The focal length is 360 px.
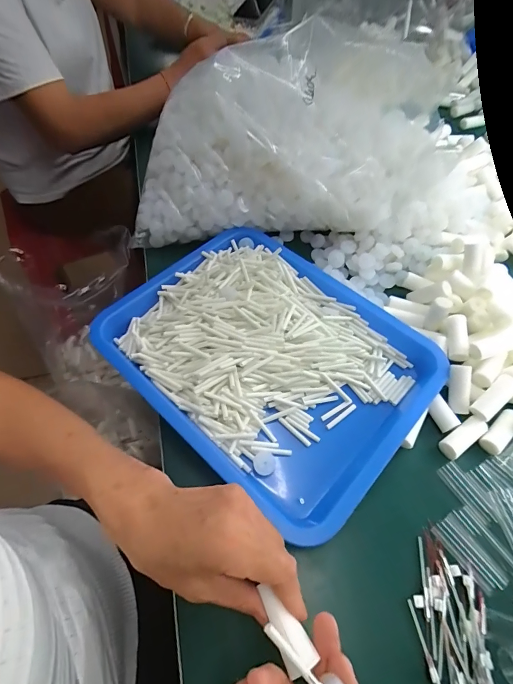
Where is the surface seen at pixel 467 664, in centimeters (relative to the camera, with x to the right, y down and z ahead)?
(15.9, 24.2, 27.2)

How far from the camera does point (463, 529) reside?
0.321 metres

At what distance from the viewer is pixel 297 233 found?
528 mm

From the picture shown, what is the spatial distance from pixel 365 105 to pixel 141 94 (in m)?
0.396

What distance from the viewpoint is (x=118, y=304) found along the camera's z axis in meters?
0.419

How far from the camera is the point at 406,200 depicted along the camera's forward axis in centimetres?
46.9

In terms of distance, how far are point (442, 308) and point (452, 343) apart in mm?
41

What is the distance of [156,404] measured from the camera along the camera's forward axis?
14.40 inches

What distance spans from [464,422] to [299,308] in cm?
20.9

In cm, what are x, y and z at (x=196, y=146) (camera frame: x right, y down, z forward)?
(-7.6, -24.9, 46.0)

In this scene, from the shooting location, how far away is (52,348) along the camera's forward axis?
959 mm

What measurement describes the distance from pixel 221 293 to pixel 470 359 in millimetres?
284

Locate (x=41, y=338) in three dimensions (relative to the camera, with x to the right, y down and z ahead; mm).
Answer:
(-558, -9, 939)

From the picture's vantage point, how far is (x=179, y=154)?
45.2 cm

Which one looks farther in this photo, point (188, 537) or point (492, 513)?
point (492, 513)

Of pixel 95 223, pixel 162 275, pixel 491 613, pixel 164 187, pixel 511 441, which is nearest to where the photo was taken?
pixel 491 613

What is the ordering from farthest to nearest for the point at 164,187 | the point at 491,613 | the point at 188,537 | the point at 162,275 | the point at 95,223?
the point at 95,223 → the point at 164,187 → the point at 162,275 → the point at 491,613 → the point at 188,537

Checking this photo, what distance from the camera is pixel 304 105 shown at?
1.578 feet

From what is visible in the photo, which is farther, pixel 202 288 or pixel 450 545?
pixel 202 288

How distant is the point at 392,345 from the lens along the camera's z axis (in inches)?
16.57

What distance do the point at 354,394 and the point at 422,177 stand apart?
0.907ft

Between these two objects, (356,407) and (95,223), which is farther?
(95,223)

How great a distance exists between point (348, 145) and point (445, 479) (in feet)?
1.351
